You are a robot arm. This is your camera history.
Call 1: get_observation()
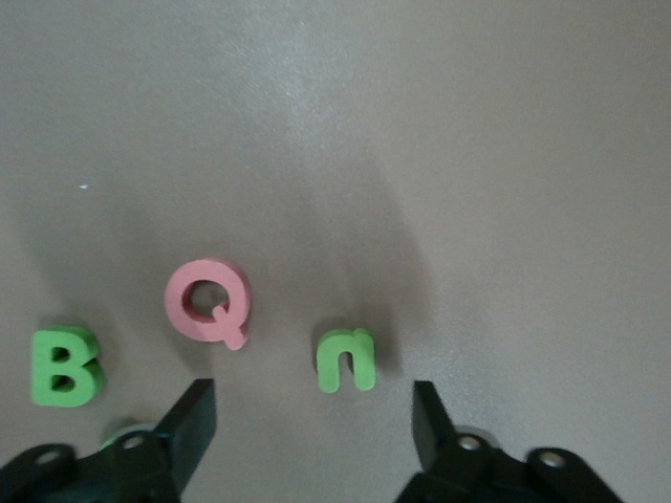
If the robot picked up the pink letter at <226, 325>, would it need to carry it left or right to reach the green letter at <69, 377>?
left
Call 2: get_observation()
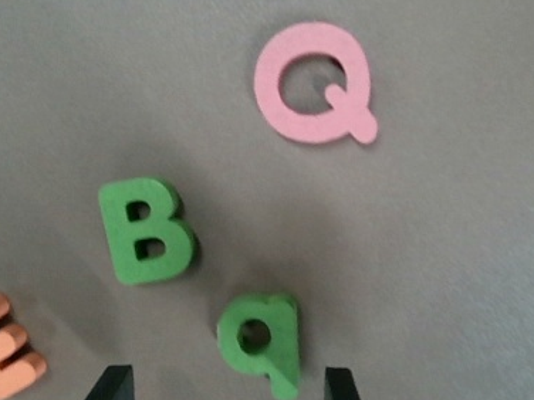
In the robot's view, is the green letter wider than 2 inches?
no
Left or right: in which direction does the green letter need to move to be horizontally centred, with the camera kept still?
right
